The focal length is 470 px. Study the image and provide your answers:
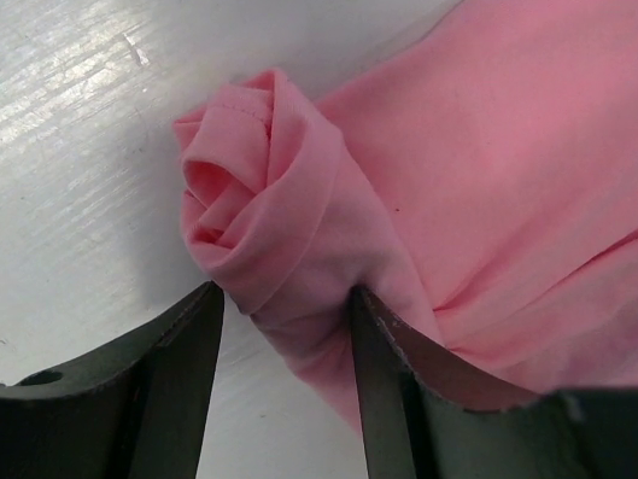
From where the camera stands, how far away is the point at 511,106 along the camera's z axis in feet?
0.51

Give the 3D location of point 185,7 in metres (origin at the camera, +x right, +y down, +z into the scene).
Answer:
(-0.036, -0.062, 0.124)

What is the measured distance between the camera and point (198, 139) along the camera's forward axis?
0.421ft

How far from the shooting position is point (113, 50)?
124 mm

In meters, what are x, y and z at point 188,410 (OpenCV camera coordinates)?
(-0.030, 0.039, 0.107)

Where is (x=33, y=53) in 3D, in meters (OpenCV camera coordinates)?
(-0.075, -0.049, 0.120)

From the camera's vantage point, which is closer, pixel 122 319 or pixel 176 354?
pixel 176 354

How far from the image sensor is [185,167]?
0.427ft

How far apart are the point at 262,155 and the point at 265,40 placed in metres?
0.03

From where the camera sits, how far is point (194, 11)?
12.5 centimetres

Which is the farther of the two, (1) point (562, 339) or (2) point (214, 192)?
(1) point (562, 339)

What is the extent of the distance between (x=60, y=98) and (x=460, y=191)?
0.13 m

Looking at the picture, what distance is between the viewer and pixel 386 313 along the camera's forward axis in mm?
118

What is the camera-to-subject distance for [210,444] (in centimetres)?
18.4

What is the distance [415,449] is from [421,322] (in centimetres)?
11.1

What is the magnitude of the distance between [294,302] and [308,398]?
5.8 centimetres

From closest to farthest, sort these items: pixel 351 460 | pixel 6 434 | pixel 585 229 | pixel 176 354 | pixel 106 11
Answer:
pixel 6 434
pixel 176 354
pixel 106 11
pixel 585 229
pixel 351 460

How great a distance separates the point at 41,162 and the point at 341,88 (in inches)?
3.52

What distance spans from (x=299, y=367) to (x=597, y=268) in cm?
12.1

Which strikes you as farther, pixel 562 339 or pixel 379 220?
pixel 562 339

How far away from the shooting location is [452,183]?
161mm

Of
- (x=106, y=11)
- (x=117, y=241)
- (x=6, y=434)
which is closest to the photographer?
(x=6, y=434)

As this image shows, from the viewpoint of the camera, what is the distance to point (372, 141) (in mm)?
148
